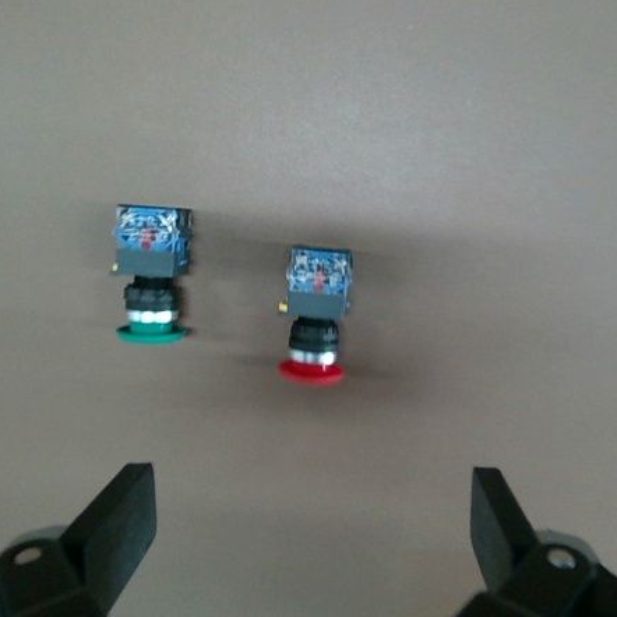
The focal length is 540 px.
To put the red button seen at (316, 318) where the like green-capped button seen at (151, 282) is, should it go right or left in the photo?
Answer:
left
Is advancing the gripper 0.22 meters too little to take its fingertips up to the like green-capped button seen at (151, 282)? Reply YES or NO.
Answer:
NO
